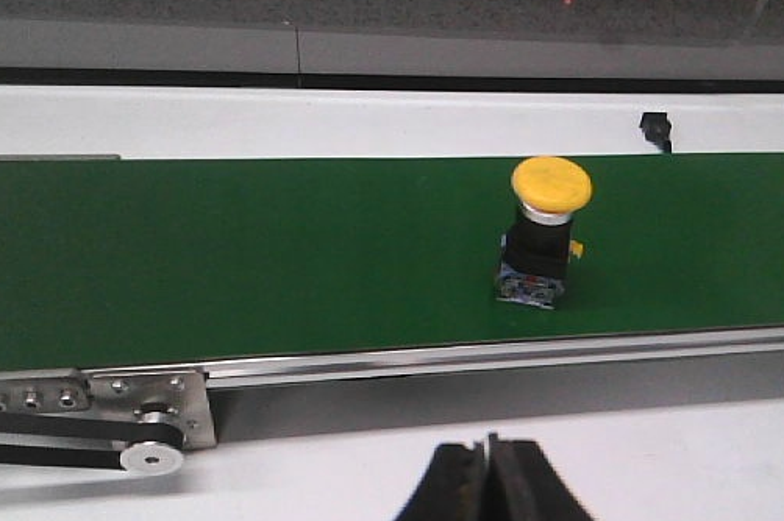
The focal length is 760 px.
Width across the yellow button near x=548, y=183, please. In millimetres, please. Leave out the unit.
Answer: 37
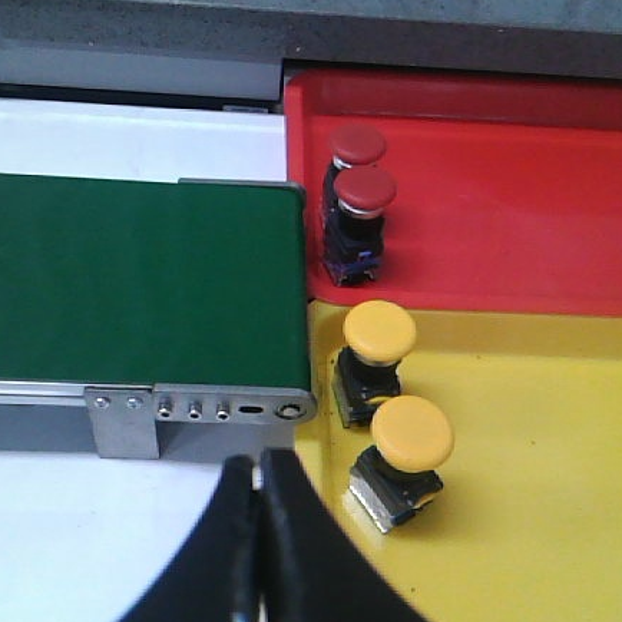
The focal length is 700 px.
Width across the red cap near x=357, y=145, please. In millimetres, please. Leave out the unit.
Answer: 35
